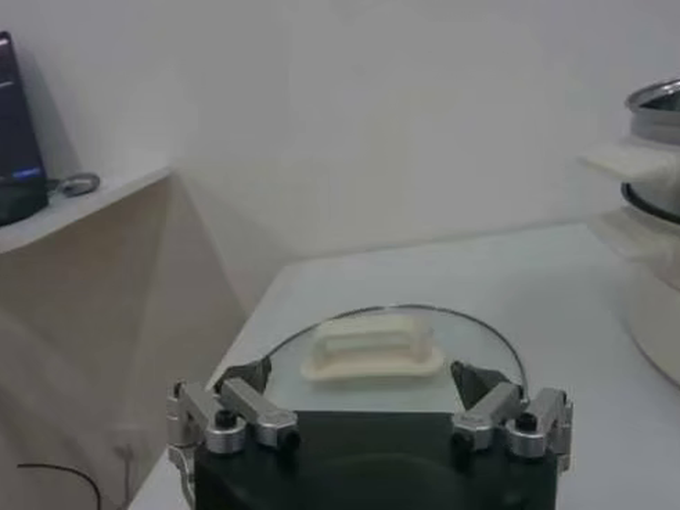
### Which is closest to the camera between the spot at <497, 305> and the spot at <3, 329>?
the spot at <497, 305>

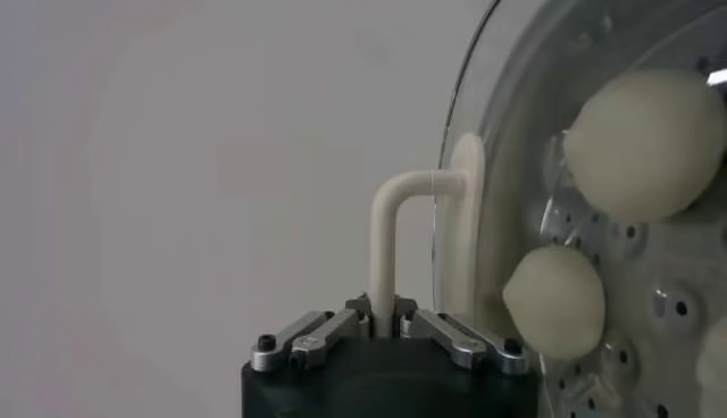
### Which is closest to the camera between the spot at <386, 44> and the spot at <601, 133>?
the spot at <601, 133>

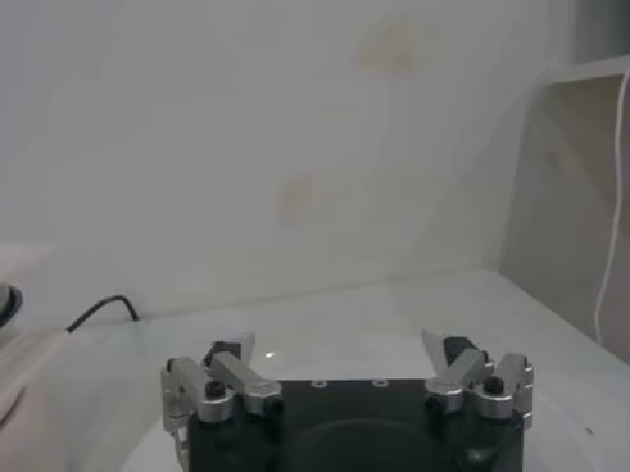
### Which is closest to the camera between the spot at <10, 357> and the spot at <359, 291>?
the spot at <10, 357>

